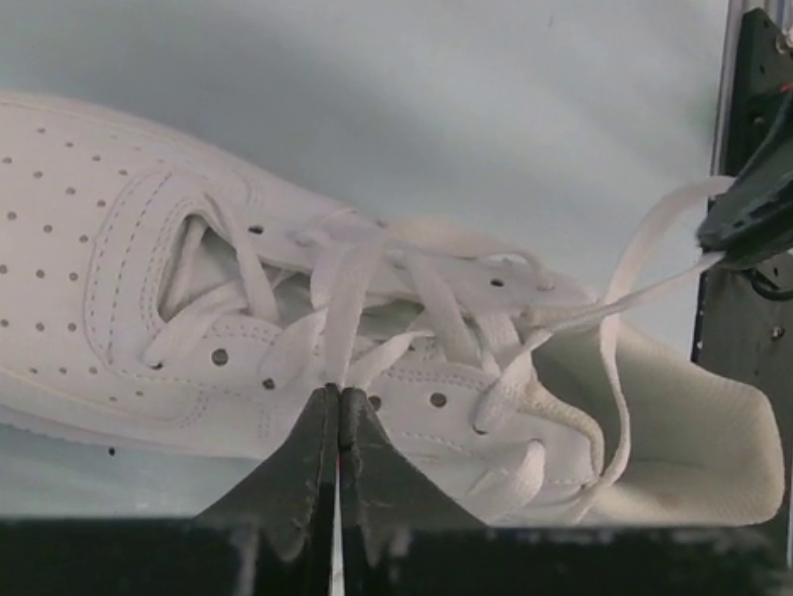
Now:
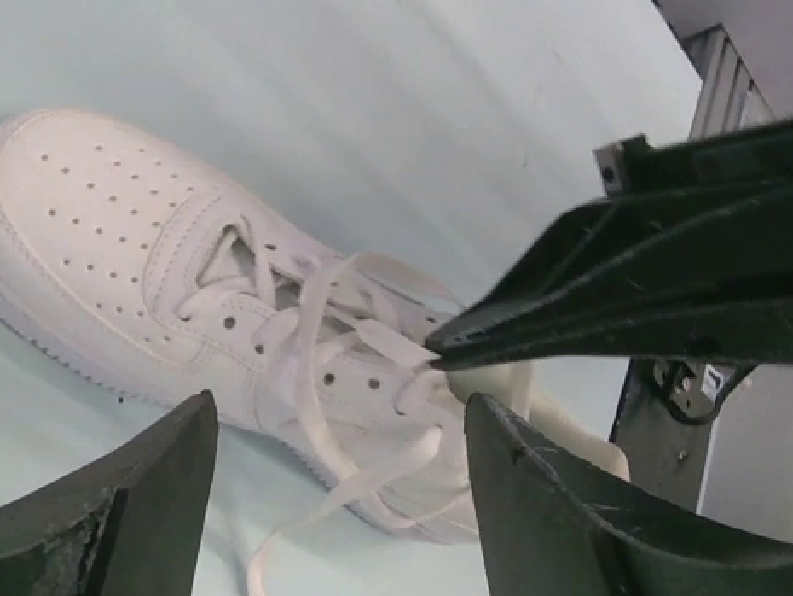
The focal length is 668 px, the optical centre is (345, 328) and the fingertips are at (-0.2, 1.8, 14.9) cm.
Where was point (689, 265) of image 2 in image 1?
out of view
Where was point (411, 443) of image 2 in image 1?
[507, 471]
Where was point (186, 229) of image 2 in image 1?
[129, 237]
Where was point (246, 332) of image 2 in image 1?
[246, 365]
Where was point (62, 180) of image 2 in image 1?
out of view
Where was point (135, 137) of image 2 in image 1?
[28, 113]
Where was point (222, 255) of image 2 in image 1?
[190, 260]
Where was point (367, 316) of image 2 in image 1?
[409, 301]
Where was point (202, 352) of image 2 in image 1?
[191, 401]
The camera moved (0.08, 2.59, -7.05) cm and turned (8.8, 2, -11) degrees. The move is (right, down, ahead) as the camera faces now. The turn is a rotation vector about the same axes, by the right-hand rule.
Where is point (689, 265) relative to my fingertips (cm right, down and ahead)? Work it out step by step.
In image 1: out of view, so can't triangulate
Depth by eye ≈ 18.3 cm
Right of the camera = (x - centre x) · depth / focal length = (689 - 345) · 18.3 / 668 = 9.4 cm
Down from the camera = (y - centre y) · depth / focal length = (265 - 328) · 18.3 / 668 = -1.7 cm
From the fingertips = (right, down, depth) - fingertips = (9.4, -1.7, 18.3) - (-0.2, 1.8, 14.9) = (9.6, -3.5, 3.4) cm
If I closed now, would that point be between the fingertips? no
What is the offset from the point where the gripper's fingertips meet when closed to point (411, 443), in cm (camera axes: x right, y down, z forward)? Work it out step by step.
In image 1: (507, 471)
Lens distortion: small
With the camera's turn undone = (507, 471) rotated by (-8.8, -2, 11) degrees = (448, 609)
Disparity in y = 609 - 443 = 166 px
Pixels from centre = 609 - 328 = 281 px
Depth = (focal length · move down - pixels from centre · move ahead) / disparity = (668 · 2.59 - 281 · (-7.05)) / 166 = (1730.12 - (-1981.05)) / 166 = 3711.17 / 166 = 22.4 cm
Right of the camera = (x - centre x) · depth / focal length = (411 - 345) · 22.4 / 668 = 2.2 cm
Down from the camera = (y - centre y) · depth / focal length = (443 - 328) · 22.4 / 668 = 3.9 cm
From the fingertips = (right, down, depth) - fingertips = (2.2, 3.9, 22.4) - (-0.2, 1.8, 14.9) = (2.4, 2.1, 7.5) cm
If I closed now, would that point be between the fingertips? no
